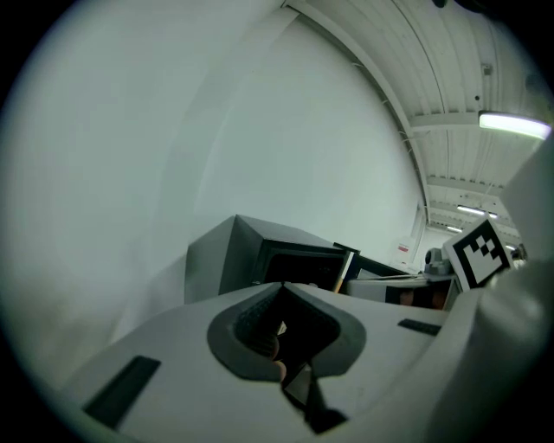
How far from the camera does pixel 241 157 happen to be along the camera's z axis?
539mm

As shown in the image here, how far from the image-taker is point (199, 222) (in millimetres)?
515

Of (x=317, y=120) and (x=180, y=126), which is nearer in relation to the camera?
(x=180, y=126)

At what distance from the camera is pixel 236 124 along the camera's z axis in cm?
48.9

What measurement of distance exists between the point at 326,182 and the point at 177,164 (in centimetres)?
78.6

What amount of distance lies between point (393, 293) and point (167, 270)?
0.668m

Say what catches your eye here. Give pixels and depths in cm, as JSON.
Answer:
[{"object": "fridge", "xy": [250, 260], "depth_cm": 31.6}]

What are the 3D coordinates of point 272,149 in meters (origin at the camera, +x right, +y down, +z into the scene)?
(-0.037, -0.343, 0.593)

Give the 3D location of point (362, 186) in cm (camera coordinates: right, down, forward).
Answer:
(69.6, -28.0, 98.6)

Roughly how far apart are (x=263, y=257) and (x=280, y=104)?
73.5 centimetres

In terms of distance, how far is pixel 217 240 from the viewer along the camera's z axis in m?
0.567

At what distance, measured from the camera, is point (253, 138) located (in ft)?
1.767

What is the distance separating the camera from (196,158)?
1.341 ft

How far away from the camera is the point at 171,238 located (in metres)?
0.413

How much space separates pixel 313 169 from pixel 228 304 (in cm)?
77.9

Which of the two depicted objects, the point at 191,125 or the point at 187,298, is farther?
the point at 187,298

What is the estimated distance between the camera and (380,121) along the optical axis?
100.6 centimetres

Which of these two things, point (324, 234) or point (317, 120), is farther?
point (324, 234)
